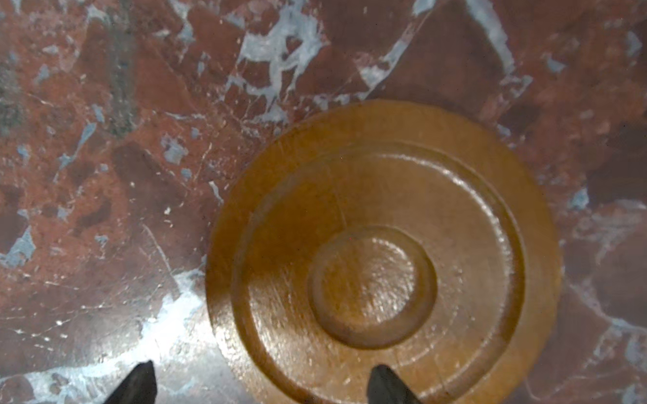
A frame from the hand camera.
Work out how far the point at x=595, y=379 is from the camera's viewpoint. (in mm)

About 140 mm.

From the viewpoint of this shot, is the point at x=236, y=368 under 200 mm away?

Yes

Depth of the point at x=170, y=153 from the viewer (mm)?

103 mm or so.

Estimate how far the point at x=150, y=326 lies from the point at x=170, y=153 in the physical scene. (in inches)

Around 2.5 in.

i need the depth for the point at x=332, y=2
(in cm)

The depth is 10.0 cm.

